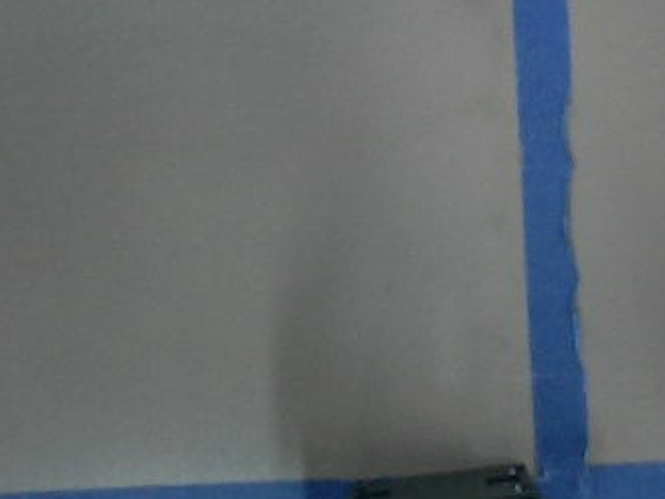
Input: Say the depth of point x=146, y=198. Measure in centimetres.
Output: Its depth is about 17.8 cm.
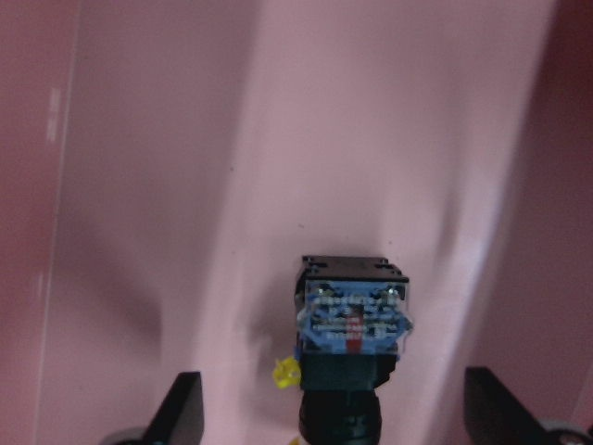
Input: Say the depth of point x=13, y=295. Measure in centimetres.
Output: Its depth is about 14.3 cm.
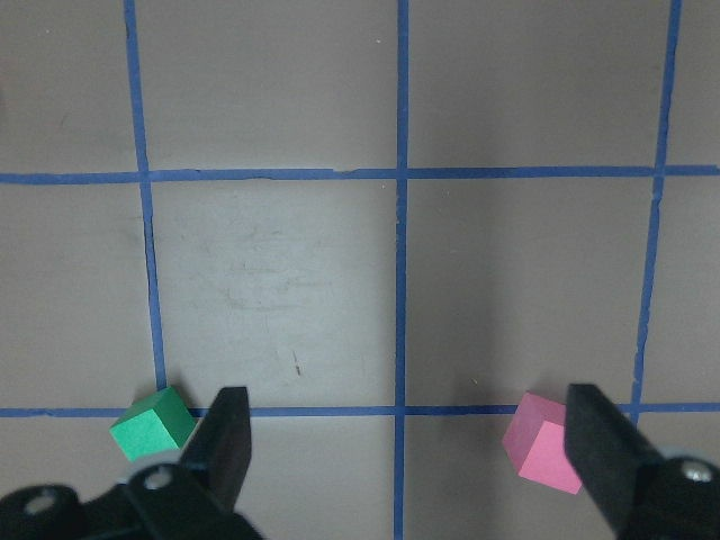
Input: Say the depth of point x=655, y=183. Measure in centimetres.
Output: Its depth is about 48.8 cm.
